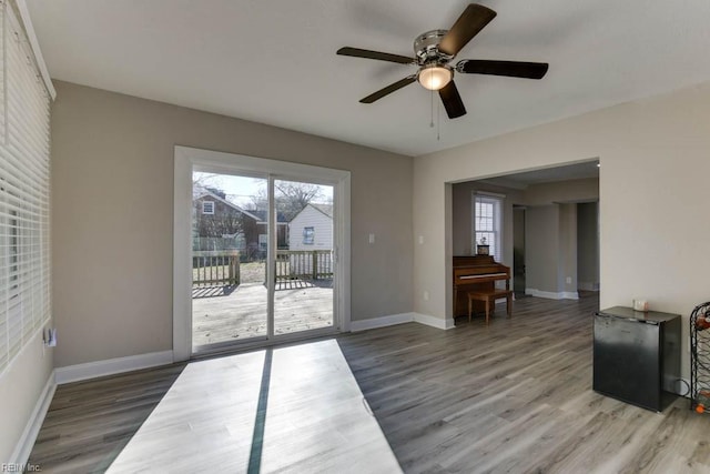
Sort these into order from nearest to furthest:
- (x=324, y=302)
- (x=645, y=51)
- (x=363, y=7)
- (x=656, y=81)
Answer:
(x=363, y=7), (x=645, y=51), (x=656, y=81), (x=324, y=302)

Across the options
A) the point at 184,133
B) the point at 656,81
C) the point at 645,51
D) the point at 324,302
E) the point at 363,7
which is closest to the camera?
the point at 363,7

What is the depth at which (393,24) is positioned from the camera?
2.10 m

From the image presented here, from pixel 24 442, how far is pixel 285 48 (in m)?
2.89

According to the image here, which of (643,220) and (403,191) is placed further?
(403,191)

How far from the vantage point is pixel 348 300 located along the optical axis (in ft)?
15.2

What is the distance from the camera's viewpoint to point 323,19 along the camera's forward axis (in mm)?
2049

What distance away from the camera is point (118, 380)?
118 inches

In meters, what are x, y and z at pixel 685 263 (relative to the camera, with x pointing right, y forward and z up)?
(2.69, 2.81, -0.22)

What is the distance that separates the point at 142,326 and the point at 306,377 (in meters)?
1.65

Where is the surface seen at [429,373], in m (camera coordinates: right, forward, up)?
(0.70, 3.22, -1.28)

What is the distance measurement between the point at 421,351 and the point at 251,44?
131 inches

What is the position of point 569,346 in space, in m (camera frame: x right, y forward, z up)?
(2.52, 4.05, -1.29)

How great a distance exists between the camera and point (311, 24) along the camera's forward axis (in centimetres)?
210

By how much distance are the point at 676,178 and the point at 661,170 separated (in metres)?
0.12

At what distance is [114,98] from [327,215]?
8.28 ft

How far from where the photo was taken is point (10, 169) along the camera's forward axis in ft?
6.01

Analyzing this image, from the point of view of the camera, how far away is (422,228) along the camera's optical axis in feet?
17.3

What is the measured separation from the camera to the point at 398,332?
464 centimetres

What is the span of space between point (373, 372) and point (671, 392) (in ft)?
8.09

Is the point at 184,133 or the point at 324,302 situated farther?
the point at 324,302

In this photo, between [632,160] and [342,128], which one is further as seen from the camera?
[342,128]

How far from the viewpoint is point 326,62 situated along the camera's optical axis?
2.54 m
